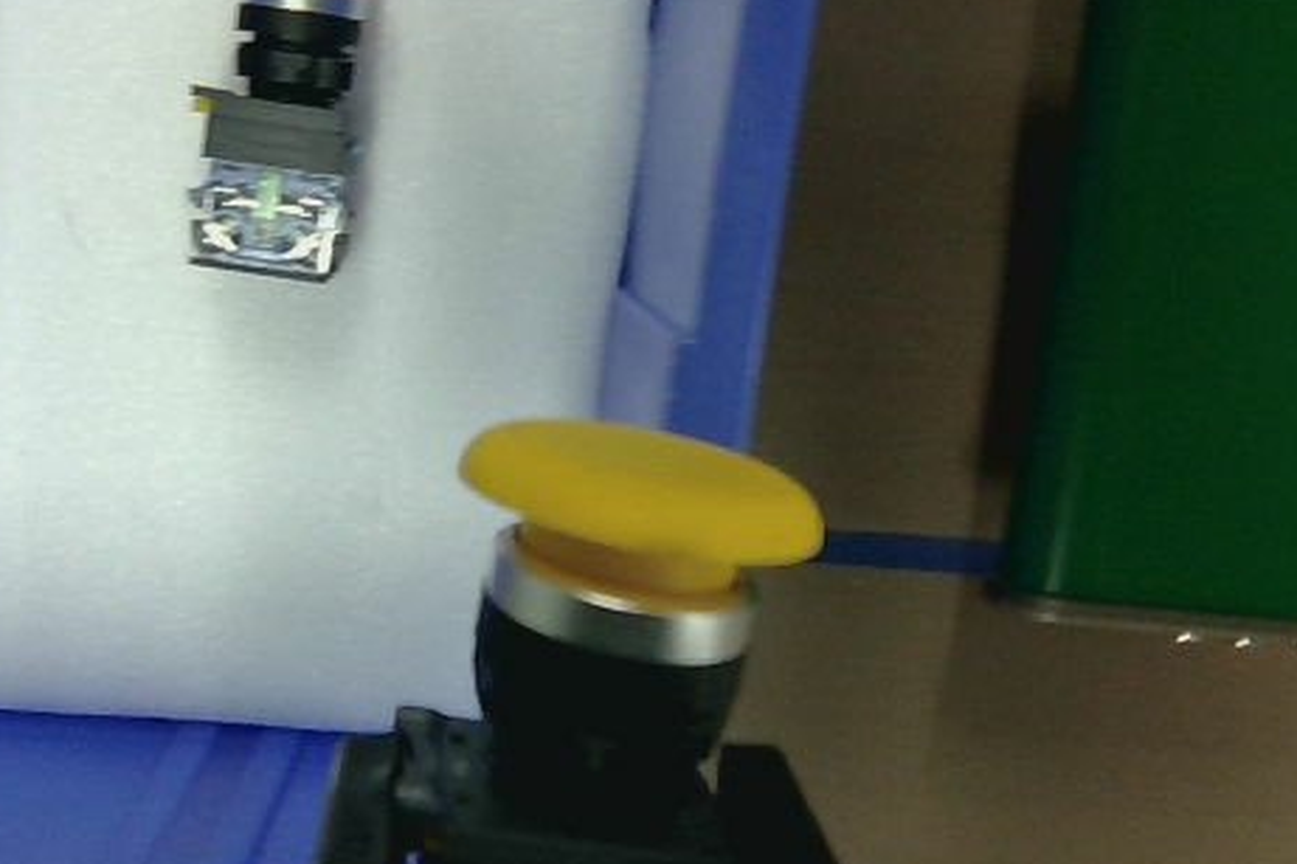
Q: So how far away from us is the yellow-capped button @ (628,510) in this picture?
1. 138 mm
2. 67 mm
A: 1. 138 mm
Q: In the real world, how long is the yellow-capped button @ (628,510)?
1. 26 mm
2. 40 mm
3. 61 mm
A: 2. 40 mm
